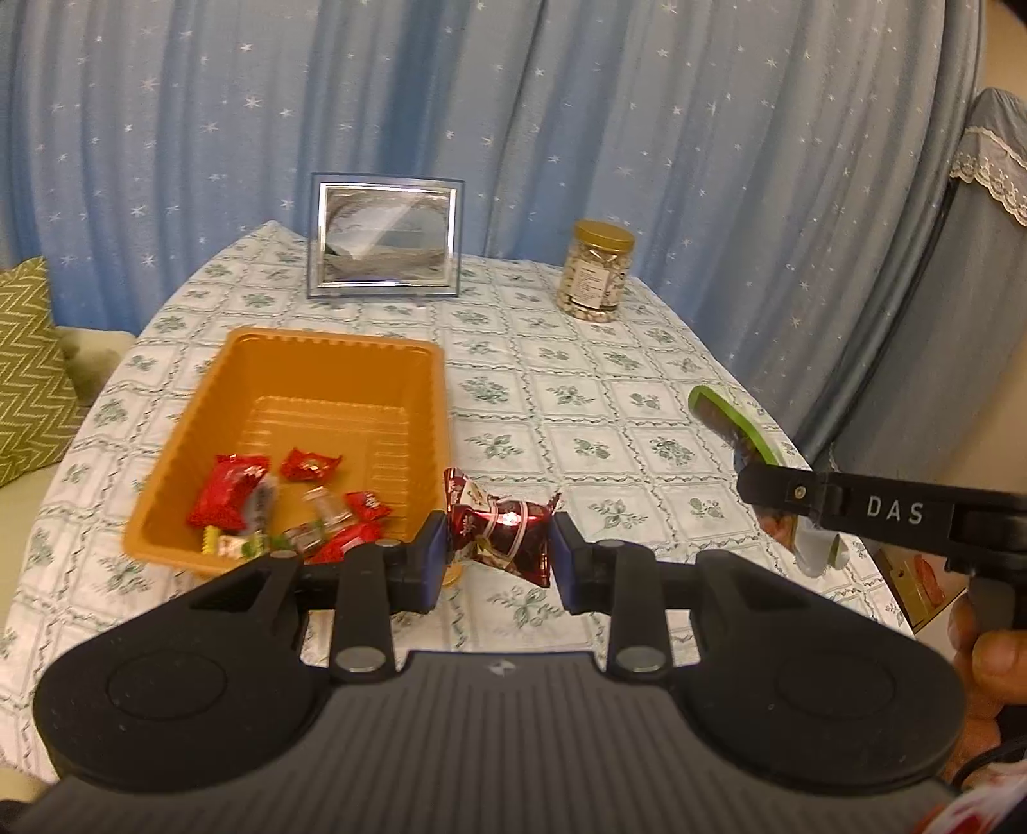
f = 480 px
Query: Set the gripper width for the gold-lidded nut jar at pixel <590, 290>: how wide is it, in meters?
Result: 0.095 m
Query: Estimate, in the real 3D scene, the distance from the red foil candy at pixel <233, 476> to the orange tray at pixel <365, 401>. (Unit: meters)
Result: 0.187 m
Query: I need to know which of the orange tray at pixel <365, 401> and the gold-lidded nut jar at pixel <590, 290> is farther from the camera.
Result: The gold-lidded nut jar
